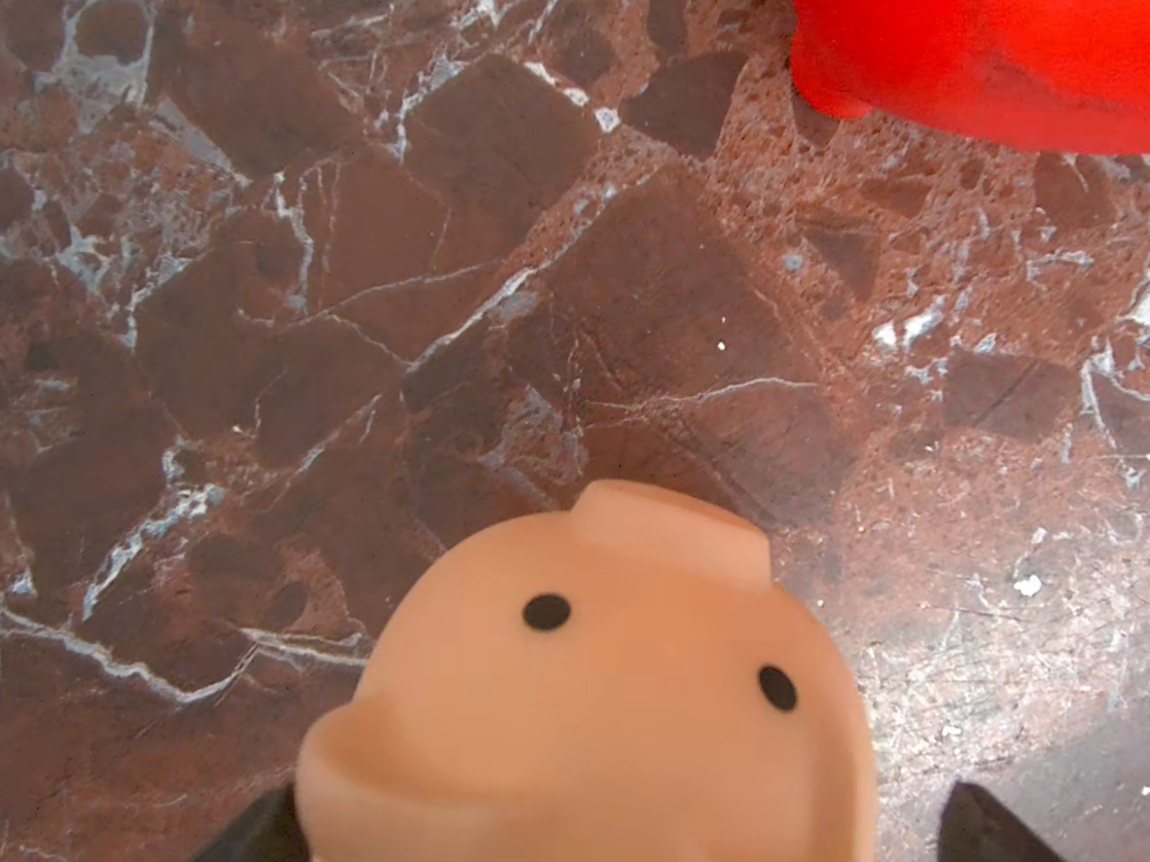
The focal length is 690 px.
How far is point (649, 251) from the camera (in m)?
0.181
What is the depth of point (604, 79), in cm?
17.8
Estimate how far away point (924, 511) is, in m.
0.183
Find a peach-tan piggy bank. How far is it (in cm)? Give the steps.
Location: (585, 784)
Endpoints: (298, 766), (873, 766)
Size in pixels = 873 − 298 = 575 px
Actual size ≈ 8.1 cm
Depth = focal length × actual size ÷ size in pixels = 690 × 8.1 ÷ 575 = 9.7 cm
